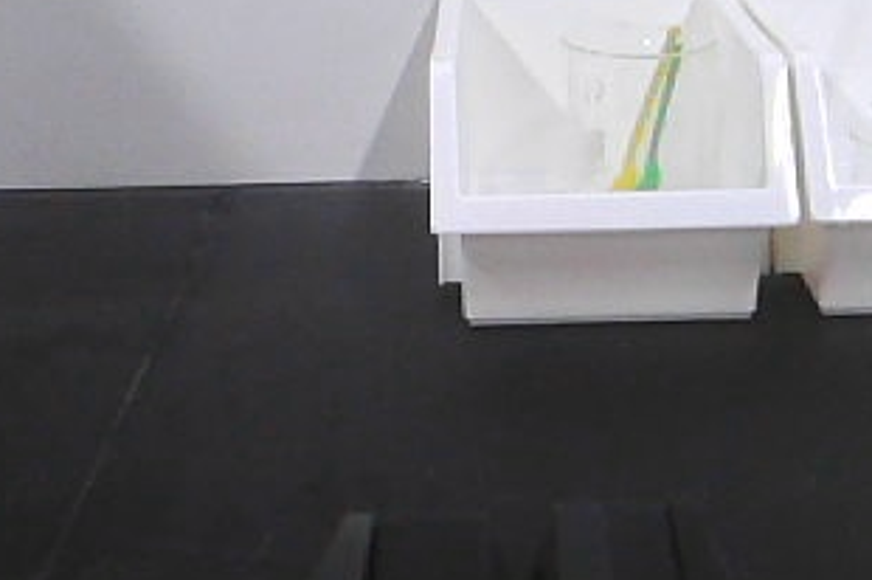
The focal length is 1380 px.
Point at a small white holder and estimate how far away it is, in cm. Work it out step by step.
Position in the image: (541, 240)
Edge pixels: (430, 154), (790, 148)
Span in the image = √((790 - 430)² + (154 - 148)²) = 360 px
Actual span ≈ 15.3 cm
Depth = focal length · actual span / span in the image = 1380 · 15.3 / 360 = 58.6 cm
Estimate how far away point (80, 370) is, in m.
0.585
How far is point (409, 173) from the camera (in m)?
0.811
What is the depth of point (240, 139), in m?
0.801
